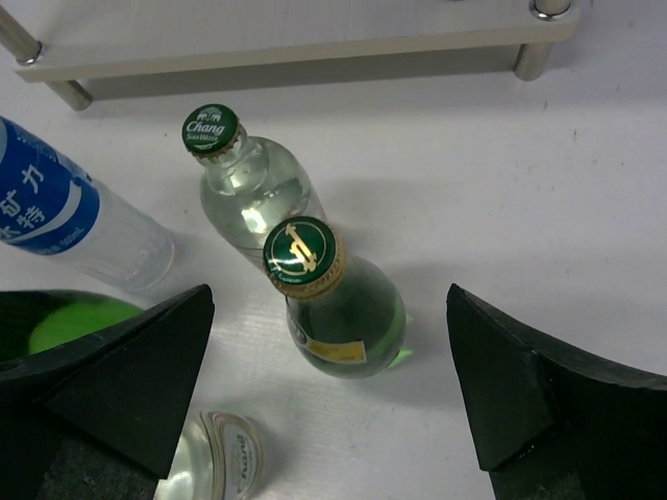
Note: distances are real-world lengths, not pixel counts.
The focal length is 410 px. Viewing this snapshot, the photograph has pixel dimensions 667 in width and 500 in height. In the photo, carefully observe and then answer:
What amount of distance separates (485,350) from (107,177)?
1.341ft

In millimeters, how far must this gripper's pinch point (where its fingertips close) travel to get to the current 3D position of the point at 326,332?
36

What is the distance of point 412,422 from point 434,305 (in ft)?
0.276

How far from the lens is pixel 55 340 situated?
21.7cm

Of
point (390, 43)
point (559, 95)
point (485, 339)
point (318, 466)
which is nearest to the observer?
point (485, 339)

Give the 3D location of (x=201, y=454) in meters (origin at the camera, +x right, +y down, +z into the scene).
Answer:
(-0.071, 0.105, 0.206)

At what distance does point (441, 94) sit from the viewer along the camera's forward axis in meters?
0.376

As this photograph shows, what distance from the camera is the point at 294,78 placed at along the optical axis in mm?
409

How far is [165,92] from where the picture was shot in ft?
1.410

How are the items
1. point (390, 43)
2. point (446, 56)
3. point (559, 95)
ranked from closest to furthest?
point (390, 43), point (559, 95), point (446, 56)

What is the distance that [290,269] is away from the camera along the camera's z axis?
0.443 ft

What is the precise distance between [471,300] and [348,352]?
8.8 cm

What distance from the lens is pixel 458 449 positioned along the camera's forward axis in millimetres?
272

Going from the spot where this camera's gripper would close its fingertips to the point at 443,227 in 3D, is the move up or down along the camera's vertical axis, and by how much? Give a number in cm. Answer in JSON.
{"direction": "up", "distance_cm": 3.5}

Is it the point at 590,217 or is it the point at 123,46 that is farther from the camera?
the point at 123,46

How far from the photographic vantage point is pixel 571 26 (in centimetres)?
30.8

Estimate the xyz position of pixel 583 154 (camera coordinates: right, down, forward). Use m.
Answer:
(0.198, -0.077, 0.334)

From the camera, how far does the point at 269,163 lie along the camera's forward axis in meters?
0.222

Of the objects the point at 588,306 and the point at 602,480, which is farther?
the point at 588,306

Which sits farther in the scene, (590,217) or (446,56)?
(446,56)

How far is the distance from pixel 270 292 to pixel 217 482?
0.149 m

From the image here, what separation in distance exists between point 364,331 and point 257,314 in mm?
158

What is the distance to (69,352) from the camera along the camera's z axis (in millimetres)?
85

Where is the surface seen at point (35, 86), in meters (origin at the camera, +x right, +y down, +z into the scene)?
(-0.351, -0.184, 0.464)

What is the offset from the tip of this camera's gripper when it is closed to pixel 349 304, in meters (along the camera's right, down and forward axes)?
(0.008, 0.005, 0.023)

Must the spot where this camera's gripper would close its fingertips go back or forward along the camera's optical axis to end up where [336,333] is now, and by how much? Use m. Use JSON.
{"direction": "forward", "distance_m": 0.032}

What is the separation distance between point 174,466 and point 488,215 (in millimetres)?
272
